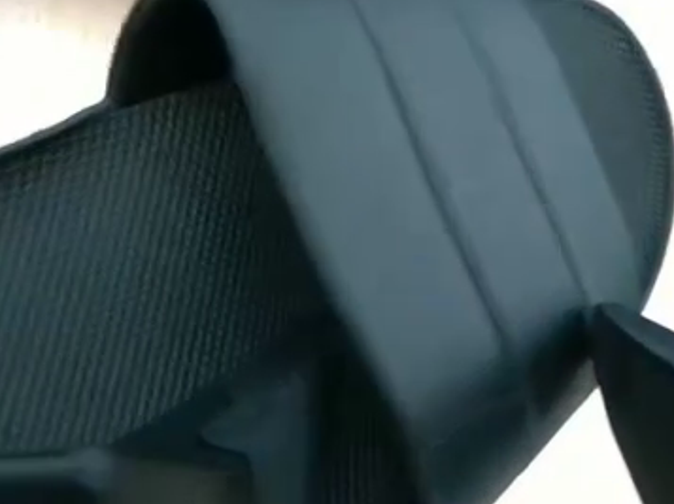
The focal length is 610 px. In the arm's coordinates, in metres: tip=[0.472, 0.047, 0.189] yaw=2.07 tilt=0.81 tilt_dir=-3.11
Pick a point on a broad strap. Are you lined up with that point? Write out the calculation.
Broad strap: at (393, 67)
Where the gripper would land if lowered straight down: (470, 324)
Offset right in the picture ≈ -0.024 m
Offset up in the picture ≈ 0.036 m
Picture right, in the arm's axes = (cos(yaw), sin(yaw)) = (cos(2.07), sin(2.07)) = (-0.479, 0.878)
Picture up, in the arm's axes = (-sin(yaw), cos(yaw)) = (-0.878, -0.479)
Move = offset right × picture right + offset up × picture up = -0.024 × (-0.479, 0.878) + 0.036 × (-0.878, -0.479) = (-0.020, -0.038) m
Target = tip + move = (0.472, 0.047) + (-0.020, -0.038) = (0.452, 0.009) m
Distance to move = √((-0.020)² + (-0.038)²) = 0.043 m
Lined up (within 0.02 m)? 0.043 ≥ 0.02, so no
